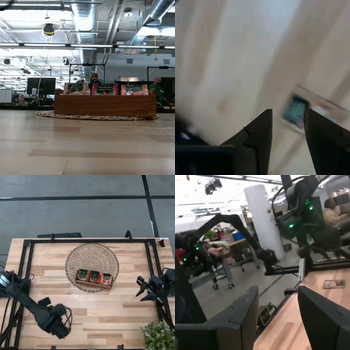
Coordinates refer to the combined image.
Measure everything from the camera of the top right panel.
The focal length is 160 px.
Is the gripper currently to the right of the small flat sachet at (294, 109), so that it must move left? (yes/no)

no

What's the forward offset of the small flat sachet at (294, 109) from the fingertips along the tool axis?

0.110 m from the fingertips.

